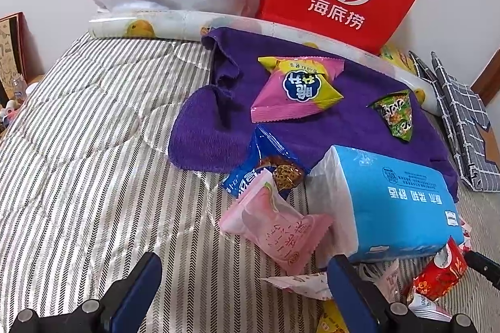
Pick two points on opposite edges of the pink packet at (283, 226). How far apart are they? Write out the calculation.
True size ≈ 6.6 cm
Edge pixels: (239, 197), (315, 247)
Size in the image = √((315 - 239)² + (247 - 197)²) = 91 px
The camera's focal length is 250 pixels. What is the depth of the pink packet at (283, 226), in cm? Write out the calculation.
Depth = focal length · true size / size in the image = 250 · 6.6 / 91 = 18.1 cm
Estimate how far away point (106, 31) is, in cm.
26.8
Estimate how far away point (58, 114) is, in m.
0.207
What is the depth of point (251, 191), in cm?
17.3
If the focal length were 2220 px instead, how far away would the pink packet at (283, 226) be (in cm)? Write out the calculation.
Depth = focal length · true size / size in the image = 2220 · 6.6 / 91 = 161.0 cm
